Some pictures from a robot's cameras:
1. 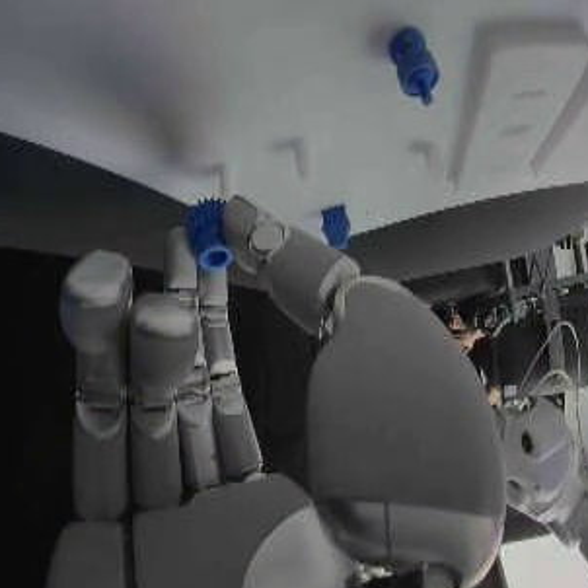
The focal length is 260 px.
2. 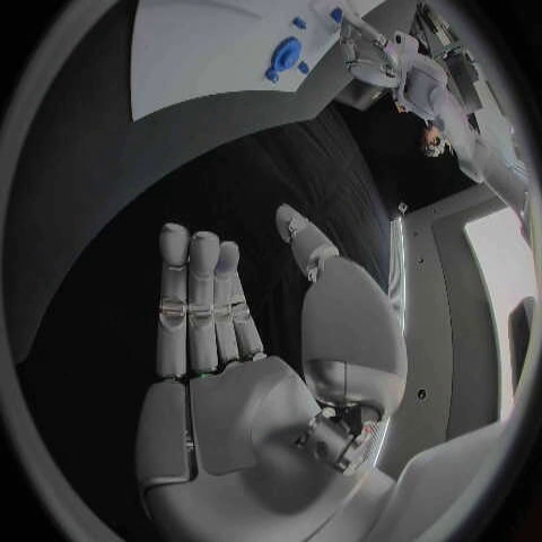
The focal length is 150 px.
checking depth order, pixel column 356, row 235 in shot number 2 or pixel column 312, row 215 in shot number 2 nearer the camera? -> The nearer one is pixel column 312, row 215 in shot number 2.
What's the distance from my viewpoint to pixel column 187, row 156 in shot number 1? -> Roughly 0.115 m.
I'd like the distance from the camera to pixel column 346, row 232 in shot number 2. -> Somewhere near 1.326 m.
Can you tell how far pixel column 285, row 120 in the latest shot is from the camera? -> Somewhere near 0.467 m.
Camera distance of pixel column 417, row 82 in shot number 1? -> It's about 0.072 m away.
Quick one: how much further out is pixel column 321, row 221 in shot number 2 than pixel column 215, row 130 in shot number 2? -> Pixel column 321, row 221 in shot number 2 is farther by 0.844 m.
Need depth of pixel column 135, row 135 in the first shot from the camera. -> Approximately 0.092 m.
